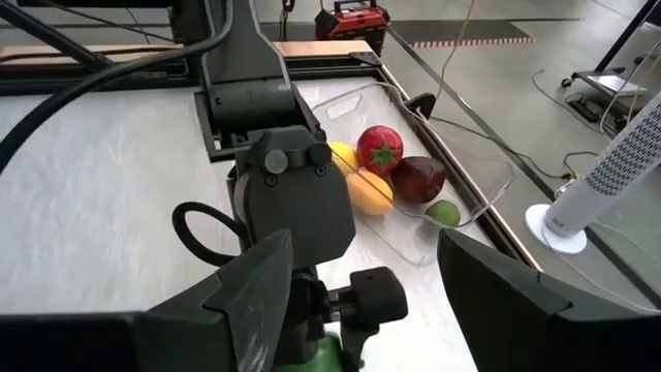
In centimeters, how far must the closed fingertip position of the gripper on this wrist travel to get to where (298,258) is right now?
7.9

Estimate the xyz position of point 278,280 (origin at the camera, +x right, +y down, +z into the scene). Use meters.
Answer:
(-0.014, 0.024, 0.087)

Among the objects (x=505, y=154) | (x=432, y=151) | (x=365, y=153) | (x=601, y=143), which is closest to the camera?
(x=365, y=153)

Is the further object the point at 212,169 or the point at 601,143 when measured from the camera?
the point at 601,143

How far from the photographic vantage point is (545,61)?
322.2cm

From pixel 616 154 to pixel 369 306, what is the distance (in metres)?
1.56

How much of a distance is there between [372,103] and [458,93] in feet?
7.09

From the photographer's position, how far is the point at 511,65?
3.07 metres

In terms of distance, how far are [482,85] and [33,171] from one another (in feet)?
9.55

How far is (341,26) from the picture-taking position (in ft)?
7.11

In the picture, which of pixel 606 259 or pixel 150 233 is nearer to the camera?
pixel 150 233

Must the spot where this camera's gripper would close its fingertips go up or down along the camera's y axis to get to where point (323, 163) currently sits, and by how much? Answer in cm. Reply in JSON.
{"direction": "up", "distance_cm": 3.2}

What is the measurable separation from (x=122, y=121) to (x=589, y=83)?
3.35 metres

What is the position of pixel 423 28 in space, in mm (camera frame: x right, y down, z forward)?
(916, -1619, 3390)

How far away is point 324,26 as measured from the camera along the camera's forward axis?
220.8cm

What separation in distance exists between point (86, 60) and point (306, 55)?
1.386ft

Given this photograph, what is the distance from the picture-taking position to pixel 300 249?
0.18 metres

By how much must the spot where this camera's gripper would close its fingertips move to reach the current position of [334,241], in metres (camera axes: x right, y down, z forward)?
(-0.010, 0.011, 0.077)

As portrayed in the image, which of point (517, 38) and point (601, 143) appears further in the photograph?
point (517, 38)

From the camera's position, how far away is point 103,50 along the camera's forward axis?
67.7 centimetres

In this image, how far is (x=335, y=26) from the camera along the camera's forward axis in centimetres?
214.0

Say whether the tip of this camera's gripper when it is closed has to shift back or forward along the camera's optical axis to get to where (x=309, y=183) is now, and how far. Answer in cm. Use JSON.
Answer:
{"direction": "forward", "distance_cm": 7.4}

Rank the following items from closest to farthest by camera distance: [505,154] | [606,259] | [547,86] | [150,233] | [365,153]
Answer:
[150,233]
[365,153]
[606,259]
[505,154]
[547,86]

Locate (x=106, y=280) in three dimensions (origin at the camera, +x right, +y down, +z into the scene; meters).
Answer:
(-0.254, 0.104, 0.372)

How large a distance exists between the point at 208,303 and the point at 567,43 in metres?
4.66

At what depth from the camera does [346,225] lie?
189mm

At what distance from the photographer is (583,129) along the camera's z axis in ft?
8.09
